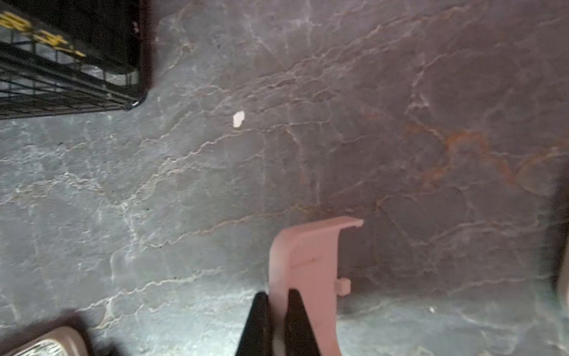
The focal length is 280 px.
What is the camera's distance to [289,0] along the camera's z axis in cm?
12.4

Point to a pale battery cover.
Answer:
[313, 260]

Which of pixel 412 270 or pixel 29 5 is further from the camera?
pixel 412 270

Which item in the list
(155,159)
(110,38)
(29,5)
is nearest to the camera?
(29,5)

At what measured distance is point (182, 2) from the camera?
12.9 centimetres

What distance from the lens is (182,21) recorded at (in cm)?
13.0

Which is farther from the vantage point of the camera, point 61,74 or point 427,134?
point 427,134

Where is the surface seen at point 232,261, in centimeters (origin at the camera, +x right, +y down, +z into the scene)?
(-2.4, 3.5, 13.3)

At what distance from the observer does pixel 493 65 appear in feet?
0.384

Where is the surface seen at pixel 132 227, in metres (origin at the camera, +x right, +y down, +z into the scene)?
(-0.074, 0.022, 0.137)

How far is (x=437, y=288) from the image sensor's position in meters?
0.124

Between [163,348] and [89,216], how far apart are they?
69 millimetres

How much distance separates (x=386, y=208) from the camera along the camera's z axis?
0.407ft

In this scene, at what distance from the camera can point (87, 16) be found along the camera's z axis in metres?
0.096

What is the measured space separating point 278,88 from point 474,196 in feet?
0.305

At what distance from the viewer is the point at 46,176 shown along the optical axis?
0.141 metres

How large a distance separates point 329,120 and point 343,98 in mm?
11

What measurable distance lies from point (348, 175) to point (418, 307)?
0.058 meters
